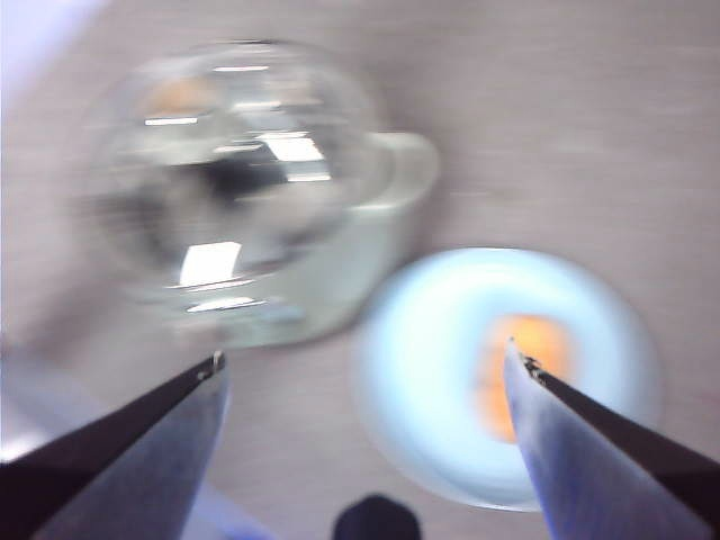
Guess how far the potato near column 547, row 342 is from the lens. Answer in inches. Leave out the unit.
13.7

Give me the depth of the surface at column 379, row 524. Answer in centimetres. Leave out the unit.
36.9

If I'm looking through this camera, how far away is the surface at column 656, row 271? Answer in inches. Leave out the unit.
16.1

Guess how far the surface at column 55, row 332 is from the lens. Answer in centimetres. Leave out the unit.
52.2

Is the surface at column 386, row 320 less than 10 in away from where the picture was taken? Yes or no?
No.

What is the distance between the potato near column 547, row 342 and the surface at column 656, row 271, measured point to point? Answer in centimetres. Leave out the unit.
13.2

